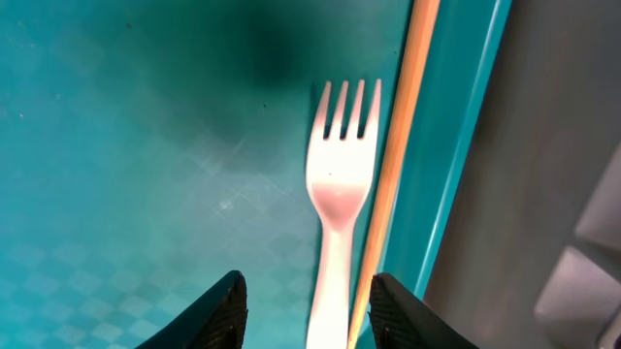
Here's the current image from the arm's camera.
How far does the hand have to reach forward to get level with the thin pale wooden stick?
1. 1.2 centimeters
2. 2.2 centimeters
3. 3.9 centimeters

3

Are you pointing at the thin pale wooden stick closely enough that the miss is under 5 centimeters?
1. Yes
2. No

2

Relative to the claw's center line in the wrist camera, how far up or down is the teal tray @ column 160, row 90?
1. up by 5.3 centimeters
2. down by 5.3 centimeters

1

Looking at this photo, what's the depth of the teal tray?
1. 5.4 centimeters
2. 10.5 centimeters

2

